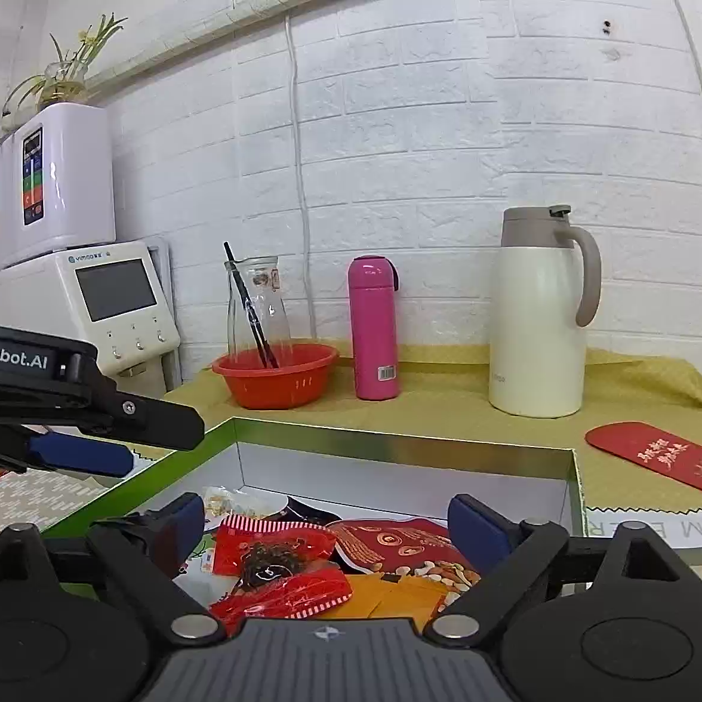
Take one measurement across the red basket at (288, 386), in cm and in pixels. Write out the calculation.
True size ≈ 14.5 cm
Edges: (228, 386), (329, 369)
Size in the image = √((329 − 228)² + (386 − 369)²) = 102 px
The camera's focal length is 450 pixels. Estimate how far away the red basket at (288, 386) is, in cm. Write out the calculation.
Distance from the camera = focal length × true size ÷ size in the image = 450 × 14.5 ÷ 102 = 64.0 cm
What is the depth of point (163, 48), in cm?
63.3
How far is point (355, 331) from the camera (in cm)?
62.1
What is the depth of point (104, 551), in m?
0.071
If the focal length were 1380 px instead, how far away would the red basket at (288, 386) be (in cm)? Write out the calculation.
Distance from the camera = focal length × true size ÷ size in the image = 1380 × 14.5 ÷ 102 = 196.2 cm
